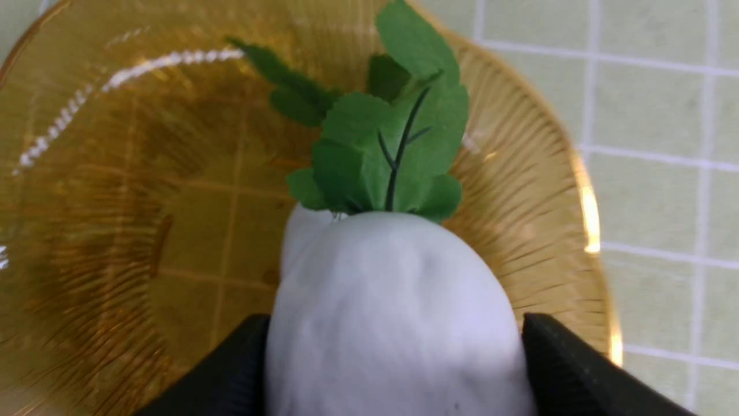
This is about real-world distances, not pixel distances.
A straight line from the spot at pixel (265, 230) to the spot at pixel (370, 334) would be 0.13 meters long.
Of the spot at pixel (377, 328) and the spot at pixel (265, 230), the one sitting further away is the spot at pixel (265, 230).
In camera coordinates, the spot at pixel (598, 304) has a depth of 0.18 meters.
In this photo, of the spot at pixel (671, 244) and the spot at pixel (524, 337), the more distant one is the spot at pixel (671, 244).
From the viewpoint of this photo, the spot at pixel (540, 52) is 0.22 meters away.
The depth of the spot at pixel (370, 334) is 0.09 meters.
